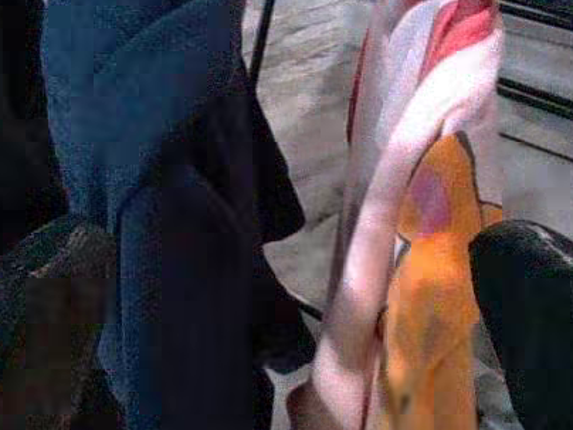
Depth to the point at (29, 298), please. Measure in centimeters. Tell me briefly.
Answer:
Relative to the camera, the point at (29, 298) sits at a depth of 6.8 cm.
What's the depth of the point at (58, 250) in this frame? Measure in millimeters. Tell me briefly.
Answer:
From the lens, the point at (58, 250) is about 80 mm away.
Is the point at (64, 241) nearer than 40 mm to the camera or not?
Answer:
No.
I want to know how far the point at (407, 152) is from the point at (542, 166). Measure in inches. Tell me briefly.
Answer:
Going straight from the point at (407, 152) to the point at (542, 166) covers 35.9 in.
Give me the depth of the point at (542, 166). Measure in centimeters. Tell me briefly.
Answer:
Along the camera's viewing axis, the point at (542, 166) is 99.9 cm out.
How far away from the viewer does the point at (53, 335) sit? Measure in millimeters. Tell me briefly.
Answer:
The point at (53, 335) sits 72 mm from the camera.
